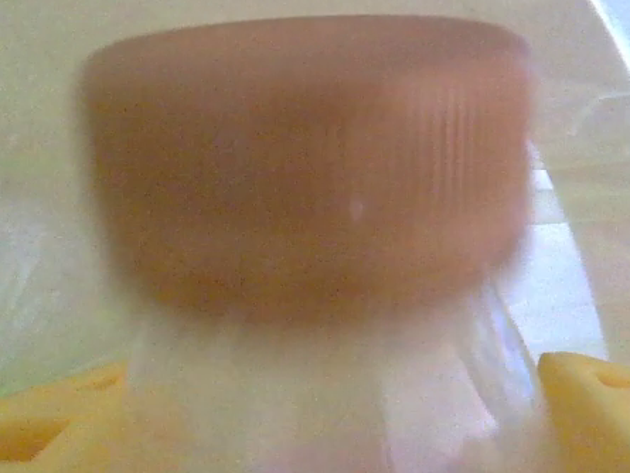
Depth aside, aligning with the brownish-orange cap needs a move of 1 inch left and 1 inch up.
